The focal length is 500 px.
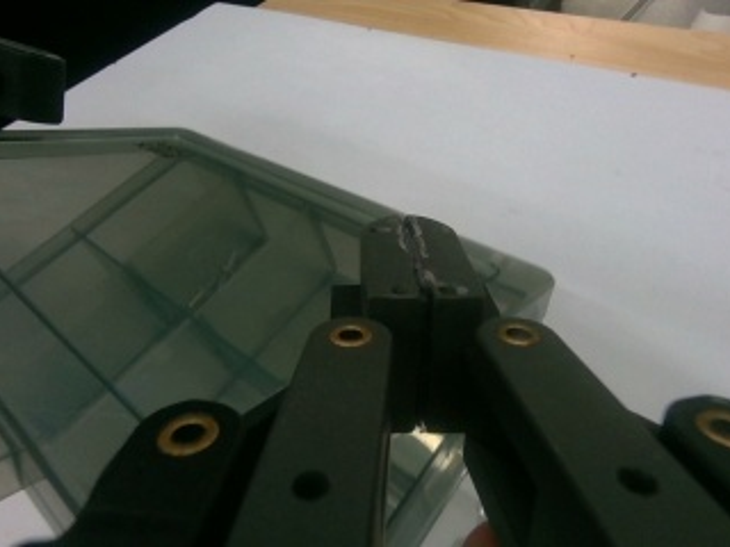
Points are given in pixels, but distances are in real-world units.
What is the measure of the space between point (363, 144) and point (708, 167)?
0.570 feet

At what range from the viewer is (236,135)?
324 millimetres

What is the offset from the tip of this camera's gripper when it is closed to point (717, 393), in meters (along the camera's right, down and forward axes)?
(0.108, 0.034, 0.051)

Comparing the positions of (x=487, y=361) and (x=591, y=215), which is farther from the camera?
(x=591, y=215)

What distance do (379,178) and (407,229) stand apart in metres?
0.161

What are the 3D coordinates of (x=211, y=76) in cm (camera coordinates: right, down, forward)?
(-12.0, -15.5, 38.8)

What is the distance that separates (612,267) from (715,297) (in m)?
0.037

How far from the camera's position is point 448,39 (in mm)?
397

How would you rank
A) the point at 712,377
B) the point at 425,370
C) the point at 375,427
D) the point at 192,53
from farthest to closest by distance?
1. the point at 192,53
2. the point at 712,377
3. the point at 425,370
4. the point at 375,427

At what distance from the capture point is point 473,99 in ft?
0.978

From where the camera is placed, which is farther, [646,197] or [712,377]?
[646,197]

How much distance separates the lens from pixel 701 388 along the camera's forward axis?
16.5 centimetres

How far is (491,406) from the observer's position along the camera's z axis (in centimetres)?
7.2

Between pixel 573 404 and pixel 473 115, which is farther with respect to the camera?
pixel 473 115

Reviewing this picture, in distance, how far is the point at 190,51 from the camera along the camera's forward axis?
0.428 metres

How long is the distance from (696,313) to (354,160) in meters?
0.181

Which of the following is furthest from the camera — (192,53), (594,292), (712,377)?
(192,53)

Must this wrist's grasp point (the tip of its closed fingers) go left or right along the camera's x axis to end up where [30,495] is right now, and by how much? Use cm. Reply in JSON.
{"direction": "left", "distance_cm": 13.6}

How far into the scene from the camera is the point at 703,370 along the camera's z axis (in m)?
0.169

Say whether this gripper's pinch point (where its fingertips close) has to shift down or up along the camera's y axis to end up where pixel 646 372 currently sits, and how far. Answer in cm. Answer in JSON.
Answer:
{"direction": "down", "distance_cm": 2.8}

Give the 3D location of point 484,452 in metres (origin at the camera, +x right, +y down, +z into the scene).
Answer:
(0.019, 0.028, 0.077)

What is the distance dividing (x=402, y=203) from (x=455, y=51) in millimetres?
154

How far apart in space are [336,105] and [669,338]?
235 millimetres

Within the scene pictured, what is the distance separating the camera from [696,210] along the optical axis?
0.214 meters

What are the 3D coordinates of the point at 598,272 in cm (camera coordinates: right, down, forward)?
(9.7, -0.1, 20.4)

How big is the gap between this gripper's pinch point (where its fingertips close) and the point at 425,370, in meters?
0.028

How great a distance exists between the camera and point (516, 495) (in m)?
0.067
